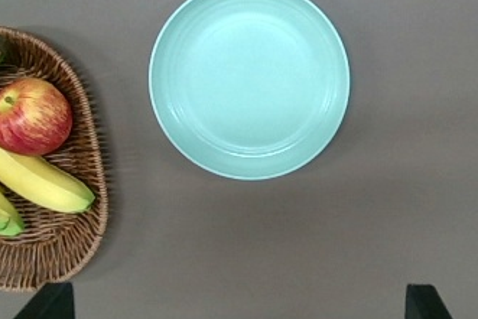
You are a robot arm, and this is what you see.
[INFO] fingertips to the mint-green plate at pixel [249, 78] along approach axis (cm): 41
